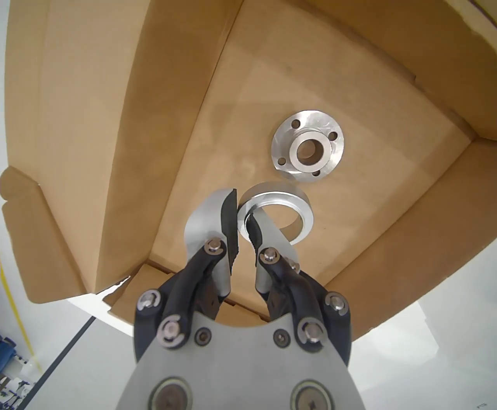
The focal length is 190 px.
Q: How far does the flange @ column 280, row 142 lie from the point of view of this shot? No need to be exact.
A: 15 centimeters
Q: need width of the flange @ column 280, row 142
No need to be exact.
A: 6 centimeters
